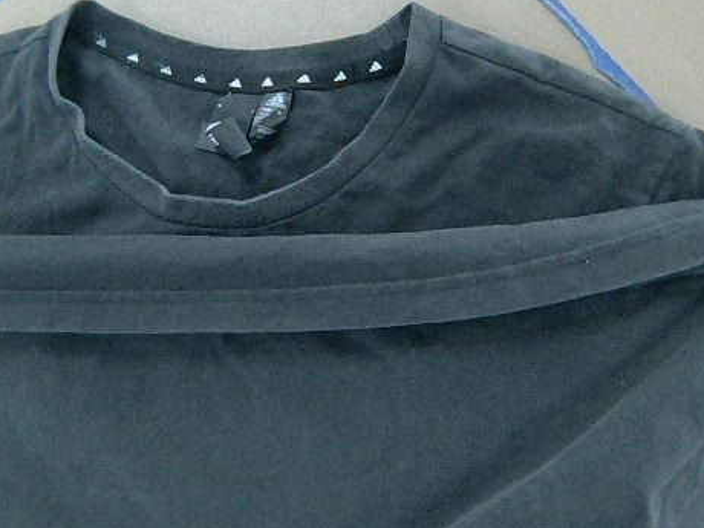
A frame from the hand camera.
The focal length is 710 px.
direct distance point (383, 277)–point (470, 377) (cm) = 6.4
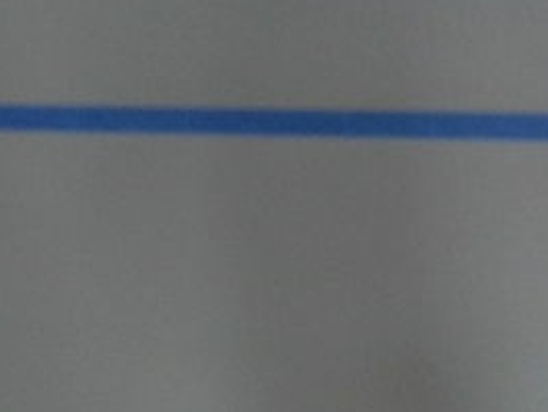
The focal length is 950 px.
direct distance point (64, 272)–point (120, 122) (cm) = 6.3
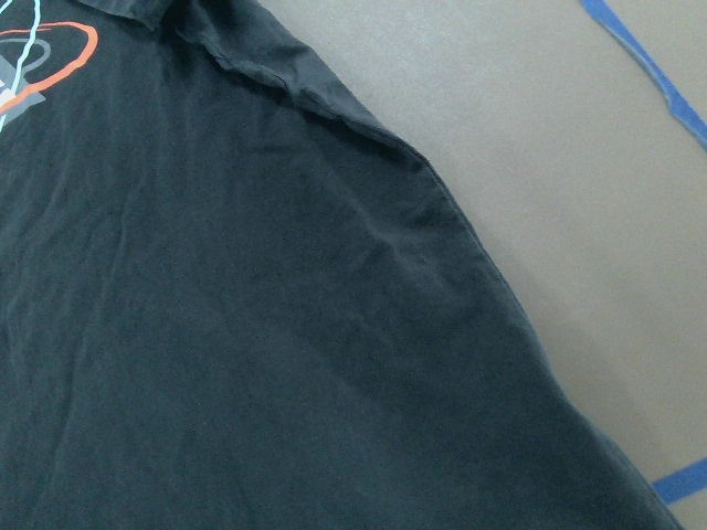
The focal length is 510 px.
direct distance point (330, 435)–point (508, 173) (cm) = 15.3
